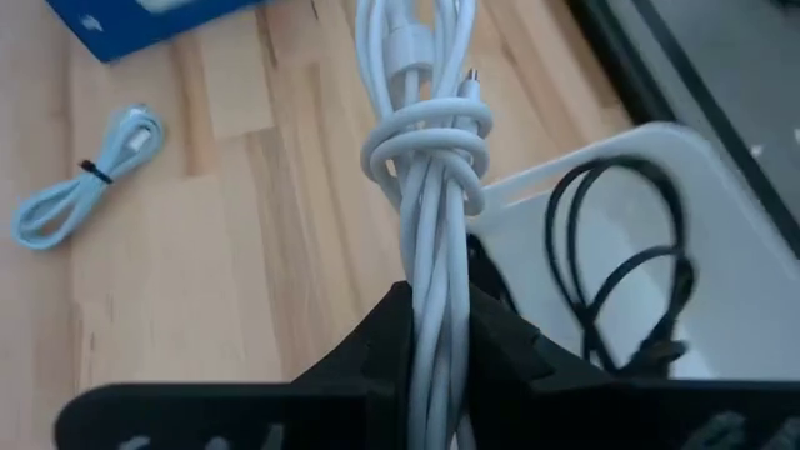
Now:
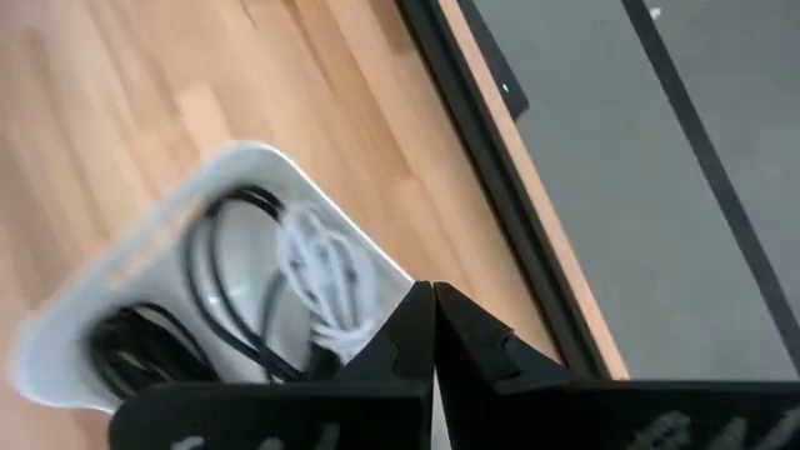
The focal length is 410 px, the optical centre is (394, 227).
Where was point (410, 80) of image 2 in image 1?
[615, 126]
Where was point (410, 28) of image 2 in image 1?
[613, 86]
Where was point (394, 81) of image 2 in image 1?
[601, 126]
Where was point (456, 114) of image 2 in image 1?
hidden
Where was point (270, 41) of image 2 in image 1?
[493, 84]
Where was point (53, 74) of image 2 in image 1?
[318, 90]
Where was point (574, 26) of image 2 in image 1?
hidden
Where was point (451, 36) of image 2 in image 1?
[659, 91]
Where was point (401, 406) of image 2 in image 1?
on the gripper
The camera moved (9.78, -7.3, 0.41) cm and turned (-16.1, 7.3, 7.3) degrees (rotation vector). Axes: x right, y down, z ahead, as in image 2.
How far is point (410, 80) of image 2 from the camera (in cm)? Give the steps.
Same point in image 1: (615, 126)
Lens distortion: small
Corrected for the turn = (615, 126) rotated by (16.1, -7.3, -7.3) degrees = (551, -26)
Shift in x = 551 - 410 = 141 px
Pixels from centre = 551 - 394 = 157 px
Depth = (focal length * move right - pixels from centre * move ahead) / shift = (410 * 9.78 - 157 * 0.41) / 141 = (4009.8 - 64.37) / 141 = 3945.43 / 141 = 28.0 cm
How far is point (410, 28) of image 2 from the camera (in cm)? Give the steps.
Same point in image 1: (613, 86)
Lens distortion: small
Corrected for the turn = (613, 86) rotated by (16.1, -7.3, -7.3) degrees = (549, -75)
Shift in x = 549 - 410 = 139 px
Pixels from centre = 549 - 394 = 155 px
Depth = (focal length * move right - pixels from centre * move ahead) / shift = (410 * 9.78 - 155 * 0.41) / 139 = (4009.8 - 63.55) / 139 = 3946.25 / 139 = 28.4 cm
